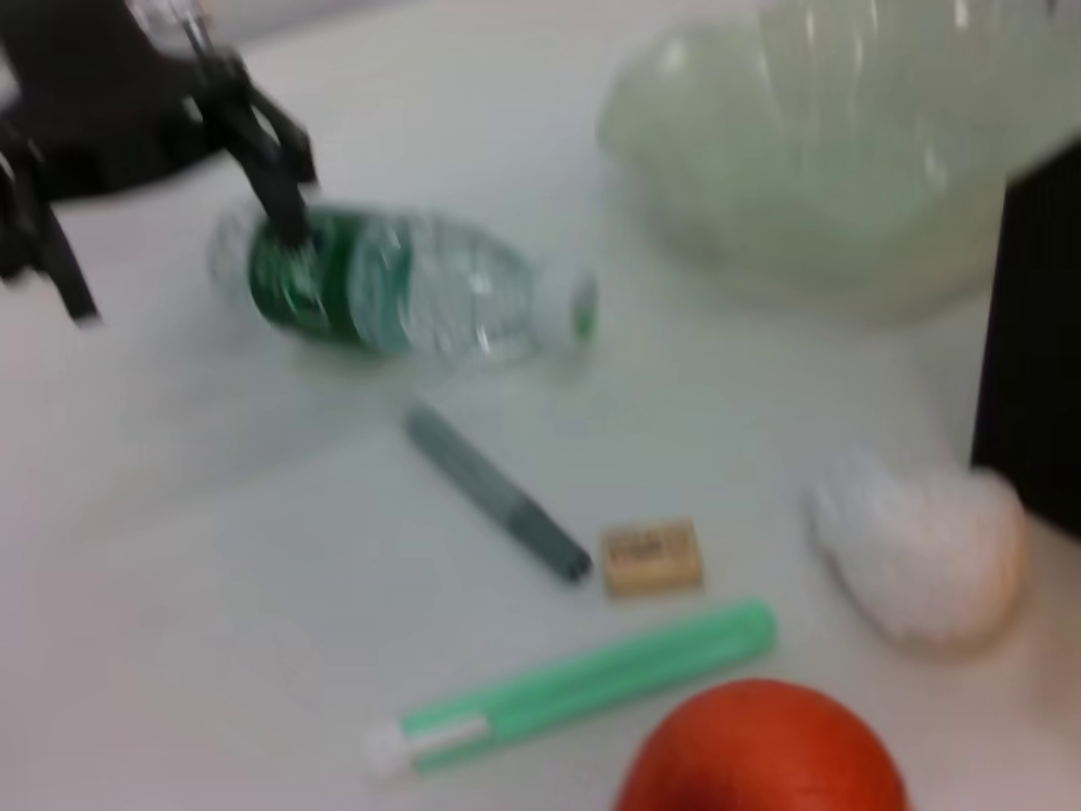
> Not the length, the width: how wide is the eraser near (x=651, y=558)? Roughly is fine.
3 centimeters.
